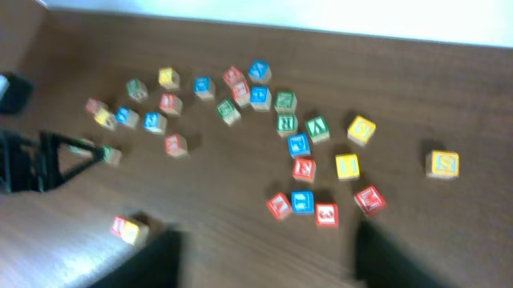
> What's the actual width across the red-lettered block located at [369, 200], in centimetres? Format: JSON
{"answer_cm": 3.3}
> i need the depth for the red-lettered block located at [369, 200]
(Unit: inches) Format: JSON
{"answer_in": 14.4}
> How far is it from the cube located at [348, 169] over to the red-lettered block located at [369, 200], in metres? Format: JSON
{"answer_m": 0.052}
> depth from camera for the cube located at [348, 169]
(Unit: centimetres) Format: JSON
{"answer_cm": 38.6}
